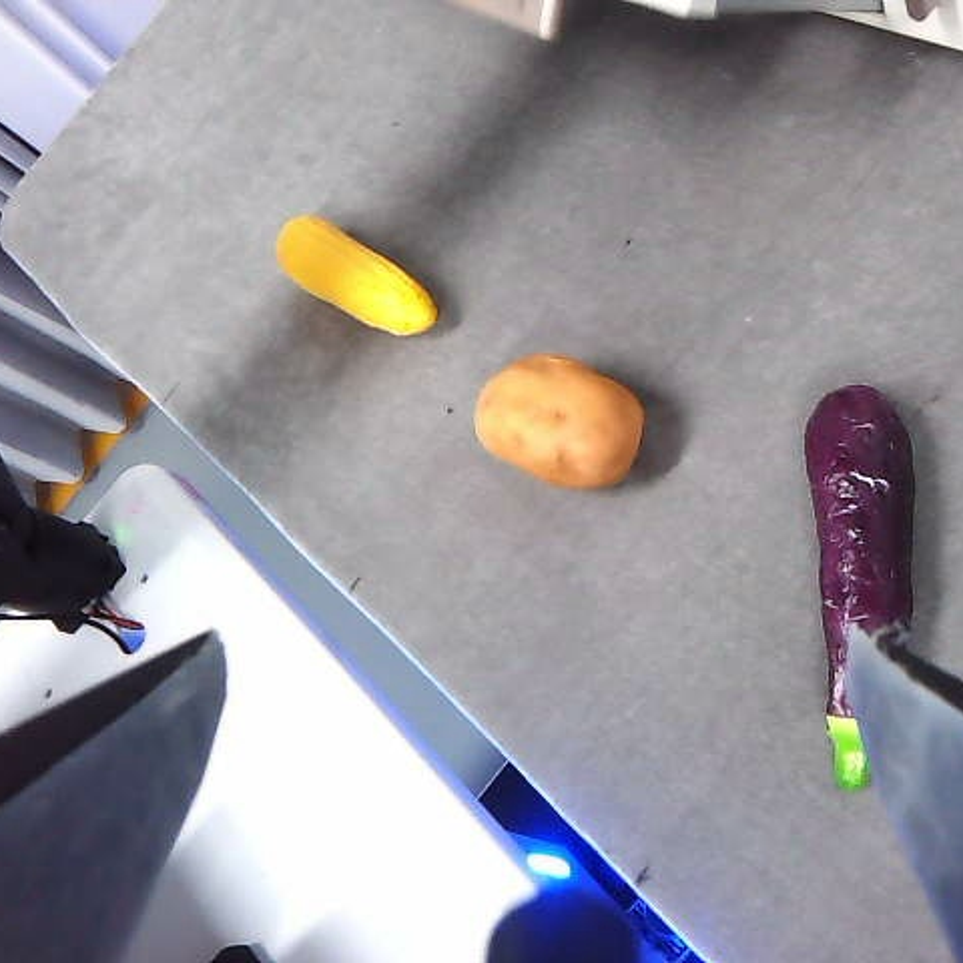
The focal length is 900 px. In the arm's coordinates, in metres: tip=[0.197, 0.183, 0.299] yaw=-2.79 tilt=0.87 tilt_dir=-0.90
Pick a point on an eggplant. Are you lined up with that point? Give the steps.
Eggplant: pixel (857, 436)
Spot straight below the gripper: (786, 820)
Gap right in the image: about 0.051 m
Gap up in the image: about 0.147 m
Image right, in the arm's axes = (cos(yaw), sin(yaw)) = (cos(-2.79), sin(-2.79)) = (-0.939, -0.344)
Image up, in the arm's axes = (-sin(yaw), cos(yaw)) = (0.344, -0.939)
Move = gap right * image right + gap up * image up = 0.051 * (-0.939, -0.344) + 0.147 * (0.344, -0.939) = (0.003, -0.156) m
New position = tip + move = (0.197, 0.183) + (0.003, -0.156) = (0.200, 0.027) m
Distance to move = sqrt(0.003^2 + (-0.156)^2) = 0.156 m
Lined up (within 0.02 m)? 0.156 >= 0.02, so no
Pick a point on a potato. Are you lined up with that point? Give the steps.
Potato: pixel (558, 420)
Spot straight below the gripper: (786, 820)
Gap right in the image: about -0.081 m
Gap up in the image: about 0.175 m
Image right, in the arm's axes = (cos(yaw), sin(yaw)) = (cos(-2.79), sin(-2.79)) = (-0.939, -0.344)
Image up, in the arm's axes = (-sin(yaw), cos(yaw)) = (0.344, -0.939)
Move = gap right * image right + gap up * image up = -0.081 * (-0.939, -0.344) + 0.175 * (0.344, -0.939) = (0.136, -0.136) m
New position = tip + move = (0.197, 0.183) + (0.136, -0.136) = (0.333, 0.047) m
Distance to move = sqrt(0.136^2 + (-0.136)^2) = 0.192 m
Lined up (within 0.02 m)? 0.192 >= 0.02, so no
